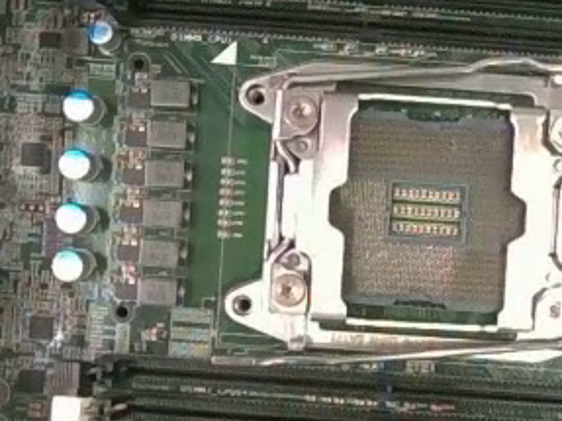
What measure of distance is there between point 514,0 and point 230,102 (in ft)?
0.26

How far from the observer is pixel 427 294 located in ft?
0.66

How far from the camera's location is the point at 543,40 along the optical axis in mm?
202

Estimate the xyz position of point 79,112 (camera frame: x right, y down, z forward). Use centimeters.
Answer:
(-5.2, -2.5, 20.9)

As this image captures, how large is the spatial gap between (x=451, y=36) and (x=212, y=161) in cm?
7.2

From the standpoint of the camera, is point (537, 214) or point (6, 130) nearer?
point (537, 214)

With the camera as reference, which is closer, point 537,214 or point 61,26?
point 537,214

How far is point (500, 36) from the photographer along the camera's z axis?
0.20 meters

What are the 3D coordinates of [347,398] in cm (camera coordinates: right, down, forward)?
(1.8, 5.1, 20.4)

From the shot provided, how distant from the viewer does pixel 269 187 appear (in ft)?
0.69

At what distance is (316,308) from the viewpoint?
19.9 cm

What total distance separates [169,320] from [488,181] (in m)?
0.09

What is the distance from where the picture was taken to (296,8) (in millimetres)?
211

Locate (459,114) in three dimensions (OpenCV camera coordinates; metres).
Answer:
(0.047, -0.025, 0.204)

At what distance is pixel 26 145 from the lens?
0.22 m

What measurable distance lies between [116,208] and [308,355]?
2.56 inches

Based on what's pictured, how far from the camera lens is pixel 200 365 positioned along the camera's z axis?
0.21 meters

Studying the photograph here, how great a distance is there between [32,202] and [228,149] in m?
0.06

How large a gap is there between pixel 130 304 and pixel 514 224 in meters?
0.10

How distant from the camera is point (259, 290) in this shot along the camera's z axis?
208 millimetres
